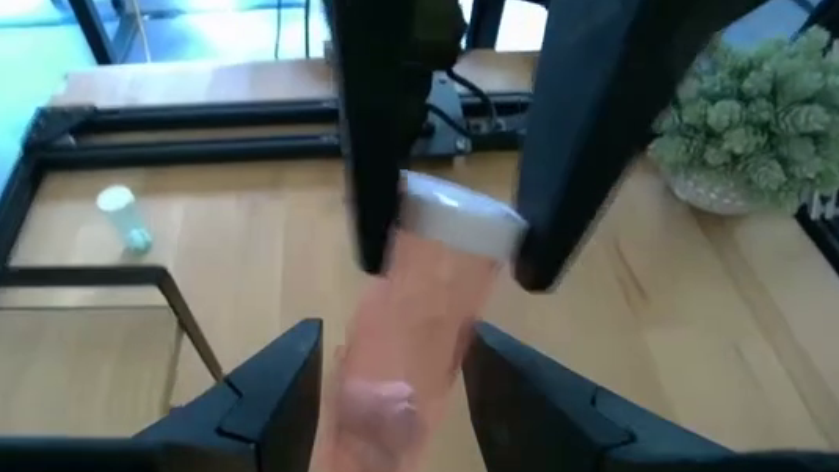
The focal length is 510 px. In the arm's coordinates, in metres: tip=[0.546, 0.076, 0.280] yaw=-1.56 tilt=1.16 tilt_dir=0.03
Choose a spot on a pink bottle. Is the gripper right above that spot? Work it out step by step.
Pink bottle: at (458, 236)
Where the gripper would land: (396, 343)
Error right in the picture ≈ 0.012 m
Error up in the picture ≈ 0.007 m
Picture right, in the arm's axes = (cos(yaw), sin(yaw)) = (cos(-1.56), sin(-1.56)) = (0.011, -1.000)
Picture up, in the arm's axes = (-sin(yaw), cos(yaw)) = (1.000, 0.011)
Move = error right × picture right + error up × picture up = 0.012 × (0.011, -1.000) + 0.007 × (1.000, 0.011) = (0.007, -0.012) m
New position = tip + move = (0.546, 0.076) + (0.007, -0.012) = (0.553, 0.064) m
Length of the move = √(0.007² + (-0.012)²) = 0.014 m
Lined up (within 0.02 m)? 0.014 < 0.02, so yes
